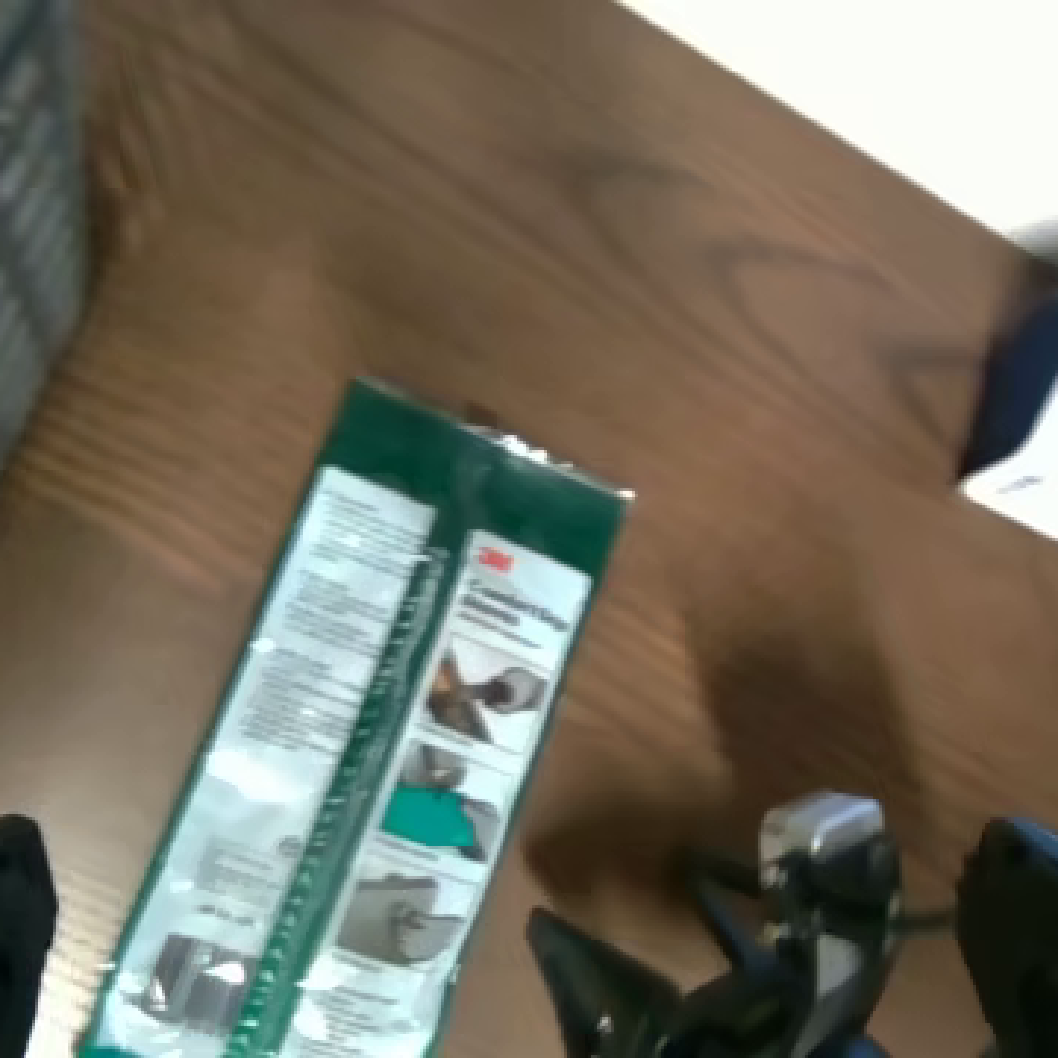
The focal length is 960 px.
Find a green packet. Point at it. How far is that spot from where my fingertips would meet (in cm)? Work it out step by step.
Where the fingertips would meet: at (492, 867), depth ≈ 9.5 cm
Green packet: at (304, 921), depth ≈ 38.4 cm
Forward = object depth - fingertip depth = 38.4 - 9.5 = 28.9 cm
Right of the fingertips ≈ -7.9 cm
Down from the fingertips ≈ 12.4 cm
Distance = √(forward² + right² + down²) = √(28.9² + (-7.9)² + 12.4²) = 32.4 cm
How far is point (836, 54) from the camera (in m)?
0.472
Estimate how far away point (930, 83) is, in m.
0.467
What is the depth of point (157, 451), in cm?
40.5
